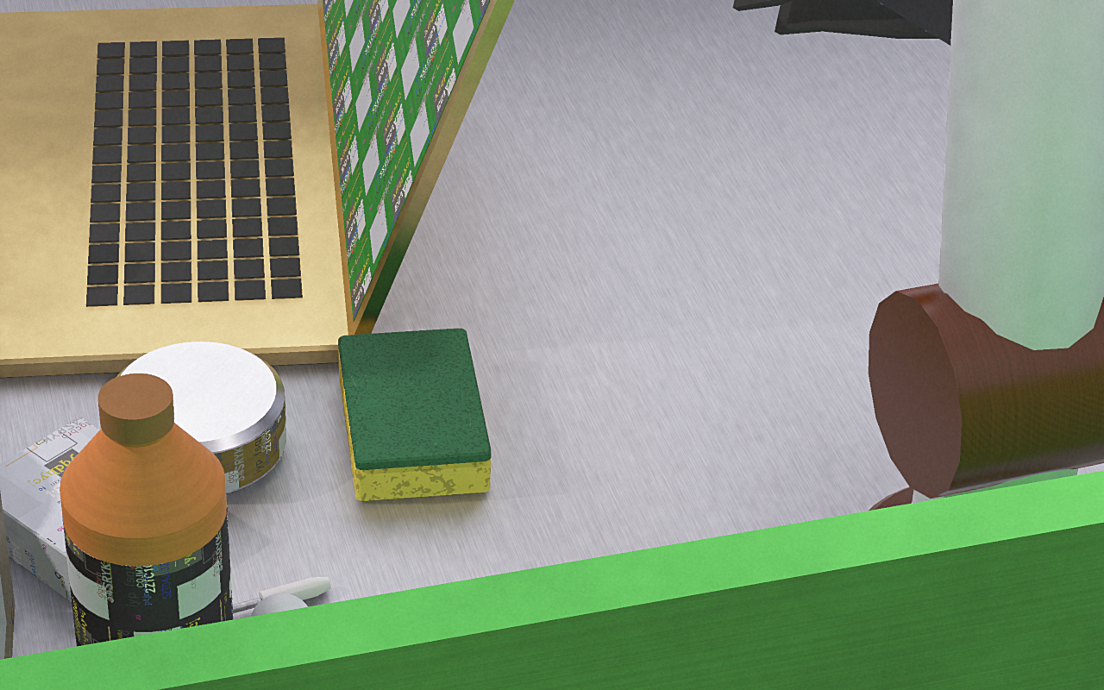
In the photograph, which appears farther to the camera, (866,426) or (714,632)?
(866,426)

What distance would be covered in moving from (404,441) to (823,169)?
36.6 cm

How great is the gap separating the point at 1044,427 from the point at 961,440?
3.8cm

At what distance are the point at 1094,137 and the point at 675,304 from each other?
379mm

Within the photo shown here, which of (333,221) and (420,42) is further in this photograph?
(333,221)

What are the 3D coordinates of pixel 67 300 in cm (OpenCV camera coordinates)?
(-25.0, -2.3, 128.2)

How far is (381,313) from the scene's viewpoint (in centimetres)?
130.3

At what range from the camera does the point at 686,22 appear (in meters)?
1.554

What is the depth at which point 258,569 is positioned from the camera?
3.753 ft

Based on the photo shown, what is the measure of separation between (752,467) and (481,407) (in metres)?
0.136

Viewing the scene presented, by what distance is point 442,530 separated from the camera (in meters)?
1.170

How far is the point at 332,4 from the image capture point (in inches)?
58.55

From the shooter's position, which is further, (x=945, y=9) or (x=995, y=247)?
(x=945, y=9)

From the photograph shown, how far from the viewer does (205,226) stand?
52.65 inches

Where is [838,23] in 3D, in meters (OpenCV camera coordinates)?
(0.142, -0.159, 1.232)

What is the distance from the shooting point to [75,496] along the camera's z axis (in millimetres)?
1011

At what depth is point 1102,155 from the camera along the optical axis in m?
0.983
